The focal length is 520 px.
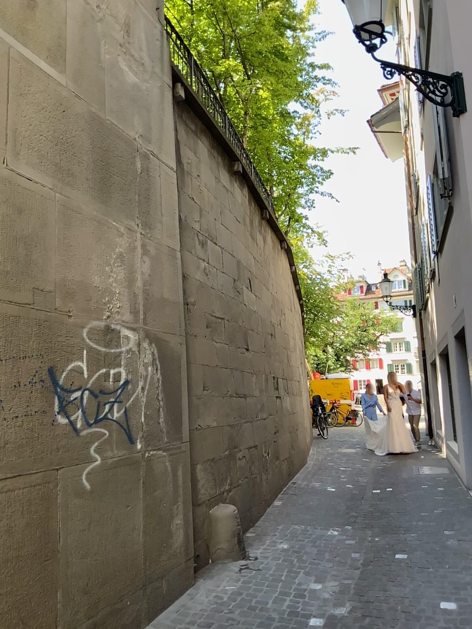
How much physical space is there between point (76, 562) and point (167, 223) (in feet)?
8.66

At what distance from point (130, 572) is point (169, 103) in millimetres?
3906

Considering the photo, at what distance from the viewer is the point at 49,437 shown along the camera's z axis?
2928 mm

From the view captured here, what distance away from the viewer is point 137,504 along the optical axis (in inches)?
144

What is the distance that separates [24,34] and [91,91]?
1.98ft

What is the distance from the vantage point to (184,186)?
494 cm

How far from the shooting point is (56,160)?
3236 millimetres

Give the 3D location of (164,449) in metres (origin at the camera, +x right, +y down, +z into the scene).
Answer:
(-0.56, 1.07, 4.08)

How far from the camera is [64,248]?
321 cm

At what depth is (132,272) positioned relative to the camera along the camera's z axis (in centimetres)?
390

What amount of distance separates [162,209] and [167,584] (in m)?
2.92

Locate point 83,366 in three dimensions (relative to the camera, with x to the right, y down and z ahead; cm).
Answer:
(-95, 33, 326)

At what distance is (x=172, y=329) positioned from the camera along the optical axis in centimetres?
437

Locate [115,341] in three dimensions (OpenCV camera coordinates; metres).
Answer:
(-0.83, 0.20, 3.60)

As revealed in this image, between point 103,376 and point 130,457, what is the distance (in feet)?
2.08

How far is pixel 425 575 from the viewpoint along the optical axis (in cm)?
418

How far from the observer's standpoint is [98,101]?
3.75 m

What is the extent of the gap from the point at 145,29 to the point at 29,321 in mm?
3070
